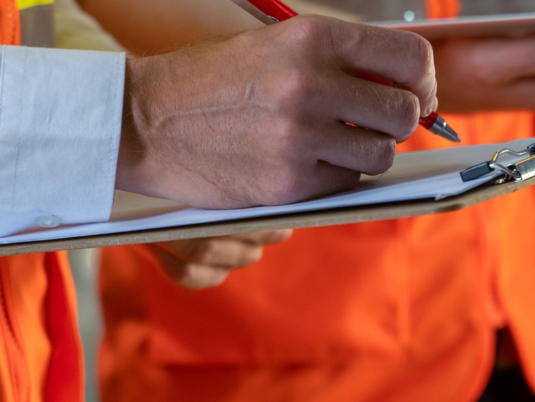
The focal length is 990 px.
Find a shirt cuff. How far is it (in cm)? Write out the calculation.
Location: (55, 140)
Opposite edges: (33, 227), (76, 51)
Size in pixels = sqrt((76 - 33)^2 + (227 - 51)^2) = 181 px
Actual size: about 6.7 cm
Depth = focal length * actual size / size in pixels = 990 * 6.7 / 181 = 36.6 cm
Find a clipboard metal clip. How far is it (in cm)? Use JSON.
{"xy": [532, 158], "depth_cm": 33.8}
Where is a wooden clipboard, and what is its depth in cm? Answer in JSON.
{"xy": [237, 228], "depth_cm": 31.5}
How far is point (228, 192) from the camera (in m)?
0.38
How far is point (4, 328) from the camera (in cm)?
49.1
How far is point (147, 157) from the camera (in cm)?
38.3
